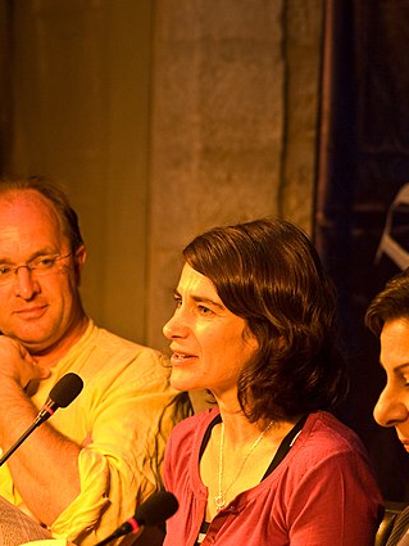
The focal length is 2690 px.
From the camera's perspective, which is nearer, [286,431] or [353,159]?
[286,431]

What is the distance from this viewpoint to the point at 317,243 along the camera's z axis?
895cm

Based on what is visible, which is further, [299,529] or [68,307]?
[68,307]

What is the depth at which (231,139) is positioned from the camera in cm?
1028

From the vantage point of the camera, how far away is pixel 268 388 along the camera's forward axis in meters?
5.89

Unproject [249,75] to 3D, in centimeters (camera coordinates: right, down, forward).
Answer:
(17, -75, 1025)

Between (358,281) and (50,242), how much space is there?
1.76 m

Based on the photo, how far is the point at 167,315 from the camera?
10555 mm

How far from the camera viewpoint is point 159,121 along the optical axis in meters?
10.7

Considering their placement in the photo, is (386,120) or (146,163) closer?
(386,120)

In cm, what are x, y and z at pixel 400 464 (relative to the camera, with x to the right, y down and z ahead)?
(64, 62, 879)

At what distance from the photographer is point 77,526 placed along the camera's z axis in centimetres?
656

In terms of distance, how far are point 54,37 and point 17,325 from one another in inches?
185

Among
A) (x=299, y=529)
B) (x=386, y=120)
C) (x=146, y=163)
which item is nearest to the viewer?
(x=299, y=529)

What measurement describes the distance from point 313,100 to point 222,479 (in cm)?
447

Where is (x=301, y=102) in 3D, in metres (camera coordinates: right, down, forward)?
(0.37, -0.66, 10.39)

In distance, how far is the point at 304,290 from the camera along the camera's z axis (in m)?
5.94

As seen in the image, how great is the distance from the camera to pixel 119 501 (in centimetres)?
672

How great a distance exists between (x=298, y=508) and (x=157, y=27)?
18.9 feet

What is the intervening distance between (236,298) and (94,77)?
19.7 feet

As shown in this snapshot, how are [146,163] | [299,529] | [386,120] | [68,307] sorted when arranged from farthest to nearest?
[146,163] → [386,120] → [68,307] → [299,529]

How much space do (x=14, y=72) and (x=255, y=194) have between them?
84.5 inches

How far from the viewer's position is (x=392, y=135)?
29.0 feet
